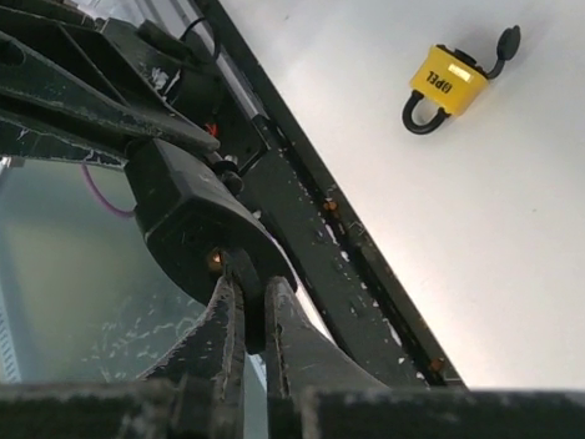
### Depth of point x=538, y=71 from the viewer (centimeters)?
39.3

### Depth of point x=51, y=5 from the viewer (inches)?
8.0

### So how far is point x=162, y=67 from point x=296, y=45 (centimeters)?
13.3

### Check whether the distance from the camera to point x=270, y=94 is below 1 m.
Yep

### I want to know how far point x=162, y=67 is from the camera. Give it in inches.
18.9

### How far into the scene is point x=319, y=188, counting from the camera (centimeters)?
47.9

